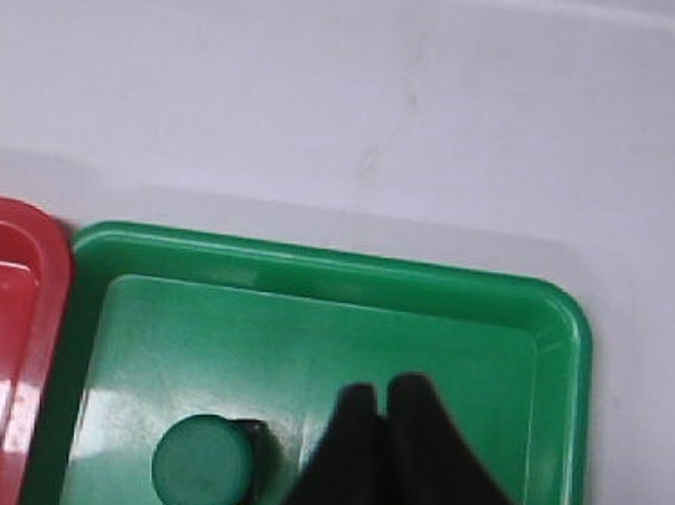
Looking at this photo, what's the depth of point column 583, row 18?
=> Point column 583, row 18 sits about 46.5 centimeters away.
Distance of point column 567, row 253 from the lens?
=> Close to 43.7 centimeters.
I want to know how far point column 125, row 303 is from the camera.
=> It's roughly 43.1 centimeters from the lens.
